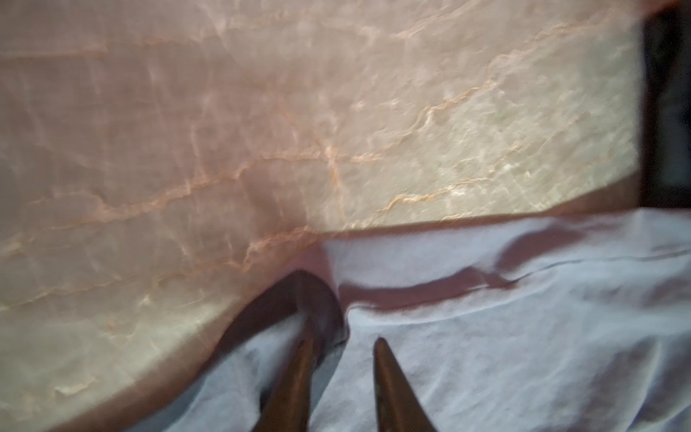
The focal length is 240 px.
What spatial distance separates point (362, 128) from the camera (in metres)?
0.14

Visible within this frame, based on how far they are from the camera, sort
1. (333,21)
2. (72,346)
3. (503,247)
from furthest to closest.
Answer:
1. (503,247)
2. (333,21)
3. (72,346)

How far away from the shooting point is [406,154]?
5.79 inches

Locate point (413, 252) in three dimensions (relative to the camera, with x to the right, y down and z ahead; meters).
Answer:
(0.042, 0.022, 0.145)

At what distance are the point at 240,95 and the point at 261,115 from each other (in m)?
0.01

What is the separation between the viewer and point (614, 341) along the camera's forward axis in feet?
0.56

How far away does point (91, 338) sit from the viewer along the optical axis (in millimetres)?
109

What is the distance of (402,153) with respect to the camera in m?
0.15

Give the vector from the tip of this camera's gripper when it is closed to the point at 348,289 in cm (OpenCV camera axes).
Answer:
(0.3, -1.1, 3.9)

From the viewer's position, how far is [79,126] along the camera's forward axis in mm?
109

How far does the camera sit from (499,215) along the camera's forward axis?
0.16 m

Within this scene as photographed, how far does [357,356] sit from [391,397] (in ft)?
0.25

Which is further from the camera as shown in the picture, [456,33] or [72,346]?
[456,33]

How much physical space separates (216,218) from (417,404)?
0.365 ft

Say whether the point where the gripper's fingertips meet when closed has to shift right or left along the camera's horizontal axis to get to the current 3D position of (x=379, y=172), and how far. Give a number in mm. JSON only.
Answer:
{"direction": "right", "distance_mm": 21}

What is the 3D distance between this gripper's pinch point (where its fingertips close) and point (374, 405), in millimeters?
67

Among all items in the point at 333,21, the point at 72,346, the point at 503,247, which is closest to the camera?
the point at 72,346

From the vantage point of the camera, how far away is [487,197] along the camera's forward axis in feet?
0.52

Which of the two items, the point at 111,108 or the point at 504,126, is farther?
the point at 504,126

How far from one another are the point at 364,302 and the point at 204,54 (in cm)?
14.7

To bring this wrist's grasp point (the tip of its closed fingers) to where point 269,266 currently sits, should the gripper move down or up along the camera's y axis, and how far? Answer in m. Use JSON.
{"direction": "up", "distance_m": 0.025}

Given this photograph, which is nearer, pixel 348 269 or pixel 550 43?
pixel 348 269

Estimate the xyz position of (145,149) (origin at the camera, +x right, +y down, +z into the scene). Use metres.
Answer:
(-0.095, -0.029, 0.115)

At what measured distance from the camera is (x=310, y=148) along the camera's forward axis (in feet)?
0.44

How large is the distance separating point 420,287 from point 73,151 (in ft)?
0.60

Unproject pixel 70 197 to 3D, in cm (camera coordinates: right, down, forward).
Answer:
(-12.2, -0.7, 10.8)

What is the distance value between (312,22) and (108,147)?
119mm
